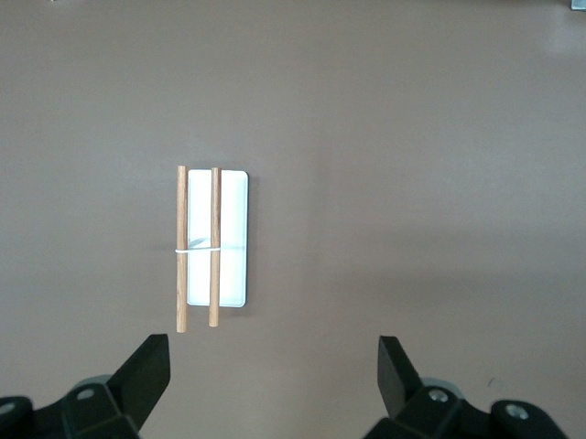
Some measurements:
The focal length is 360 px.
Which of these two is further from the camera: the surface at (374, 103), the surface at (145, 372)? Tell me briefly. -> The surface at (374, 103) is the farther one.
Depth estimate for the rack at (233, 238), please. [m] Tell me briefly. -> Maybe 0.620 metres.
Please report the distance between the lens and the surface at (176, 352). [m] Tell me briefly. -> Around 0.643 metres.
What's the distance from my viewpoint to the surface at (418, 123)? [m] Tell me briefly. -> The surface at (418, 123) sits about 0.603 metres away.
